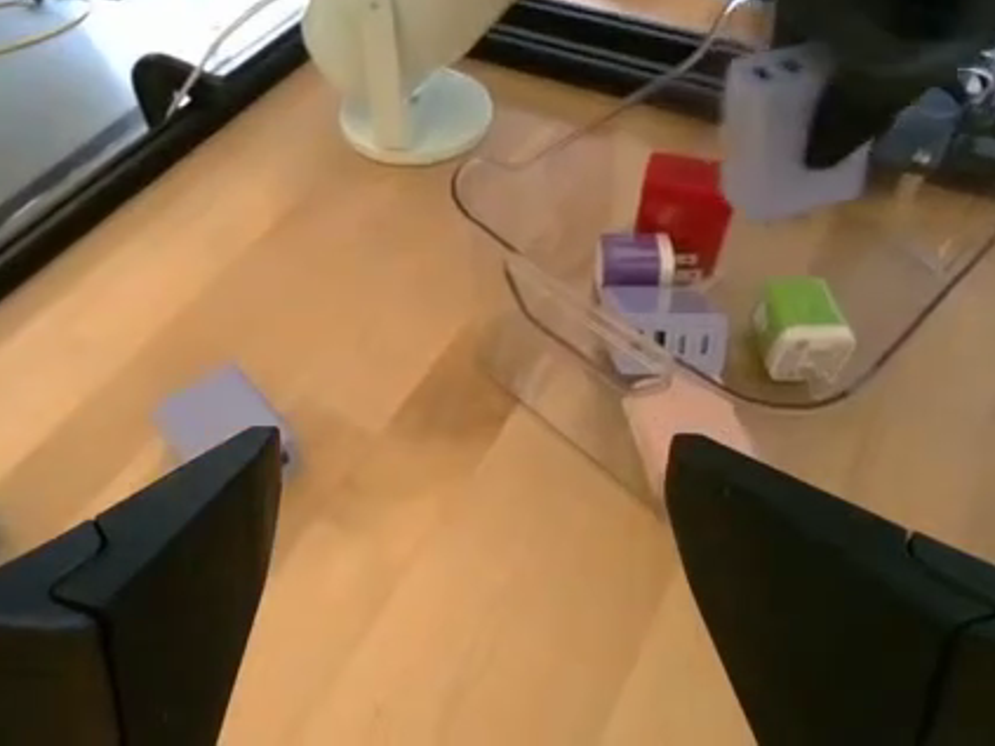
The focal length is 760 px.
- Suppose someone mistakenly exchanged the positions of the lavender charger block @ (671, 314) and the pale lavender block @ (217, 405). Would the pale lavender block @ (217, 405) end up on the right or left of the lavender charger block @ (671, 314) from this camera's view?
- Right
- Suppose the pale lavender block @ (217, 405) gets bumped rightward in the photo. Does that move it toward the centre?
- Yes
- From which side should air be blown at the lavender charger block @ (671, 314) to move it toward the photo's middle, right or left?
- Right
